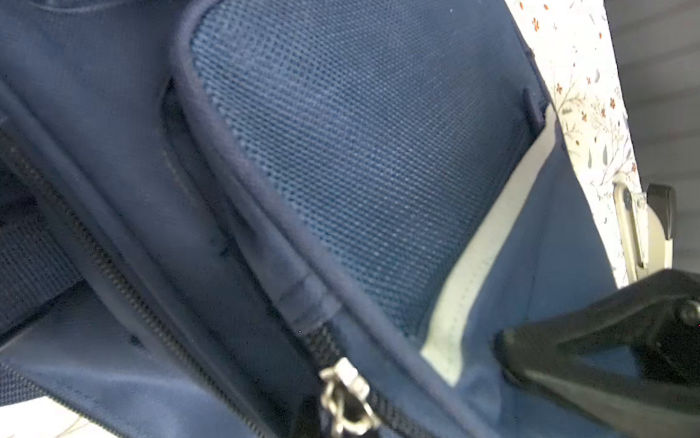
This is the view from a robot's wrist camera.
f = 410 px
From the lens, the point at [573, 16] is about 55.0cm away.
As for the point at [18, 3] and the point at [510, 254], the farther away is the point at [510, 254].
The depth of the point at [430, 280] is 11.5cm.
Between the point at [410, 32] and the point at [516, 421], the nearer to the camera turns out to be the point at [516, 421].
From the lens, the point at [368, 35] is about 12.9cm away.
